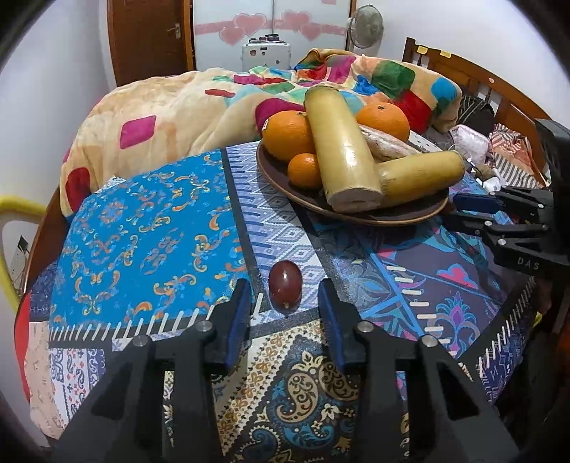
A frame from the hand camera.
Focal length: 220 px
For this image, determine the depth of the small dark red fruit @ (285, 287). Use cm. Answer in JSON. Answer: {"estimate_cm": 11.4}
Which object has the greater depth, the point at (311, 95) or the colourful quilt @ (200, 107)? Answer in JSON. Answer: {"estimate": "colourful quilt @ (200, 107)"}
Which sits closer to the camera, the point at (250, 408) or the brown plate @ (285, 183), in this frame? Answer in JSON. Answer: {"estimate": "point at (250, 408)"}
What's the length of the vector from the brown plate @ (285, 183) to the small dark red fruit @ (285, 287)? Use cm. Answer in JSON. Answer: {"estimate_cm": 8.5}
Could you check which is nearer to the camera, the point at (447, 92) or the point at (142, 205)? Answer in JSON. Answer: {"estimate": "point at (142, 205)"}
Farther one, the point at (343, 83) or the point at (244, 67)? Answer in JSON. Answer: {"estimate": "point at (244, 67)"}
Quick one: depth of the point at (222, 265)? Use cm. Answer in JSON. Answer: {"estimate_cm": 13.8}
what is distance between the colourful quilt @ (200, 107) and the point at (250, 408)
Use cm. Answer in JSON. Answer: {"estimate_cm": 50.4}
